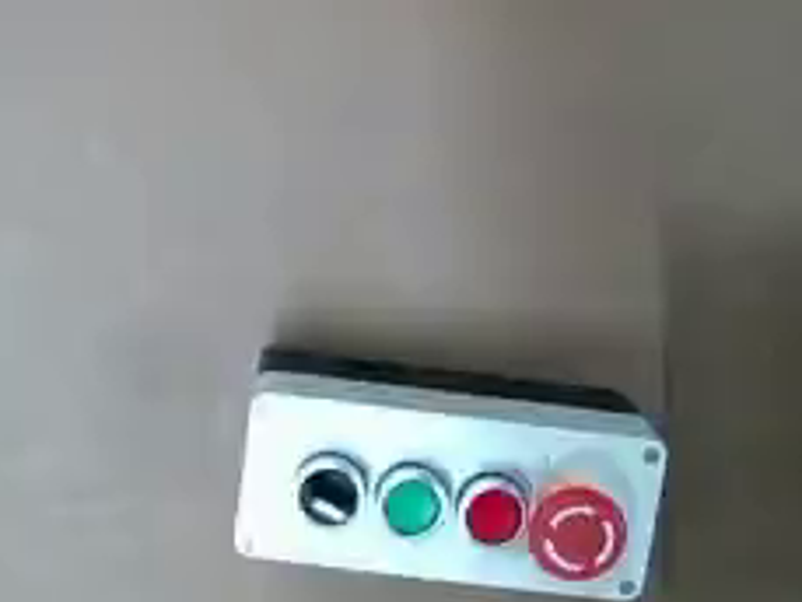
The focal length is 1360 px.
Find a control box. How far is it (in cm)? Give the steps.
Location: (408, 470)
Edge pixels: (248, 450), (658, 503)
Size in pixels = √((658 − 248)² + (503 − 450)²) = 413 px
Actual size ≈ 16.8 cm
Distance = focal length × actual size / size in pixels = 1360 × 16.8 / 413 = 55.3 cm
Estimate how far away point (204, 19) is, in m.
0.585
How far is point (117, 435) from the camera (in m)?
0.617
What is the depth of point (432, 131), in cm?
59.5
